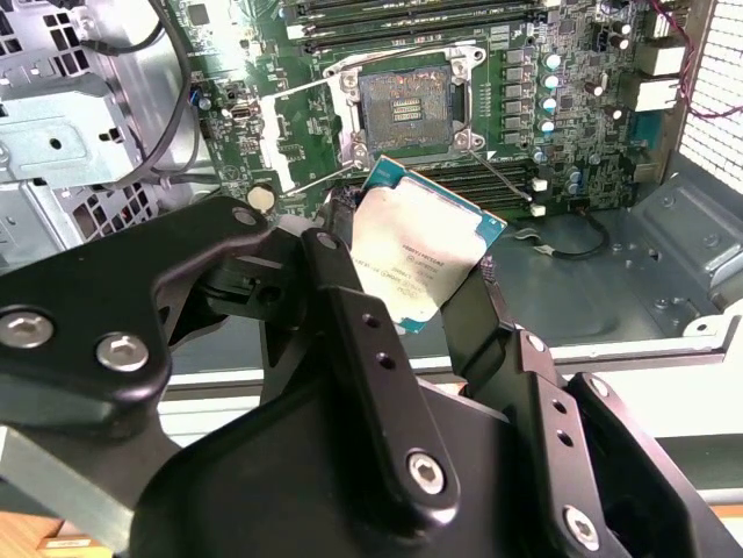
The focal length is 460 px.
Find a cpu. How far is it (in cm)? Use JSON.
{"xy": [420, 249], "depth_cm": 14.4}
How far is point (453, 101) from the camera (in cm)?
30.1
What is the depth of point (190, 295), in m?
0.103
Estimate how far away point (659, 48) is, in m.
0.259
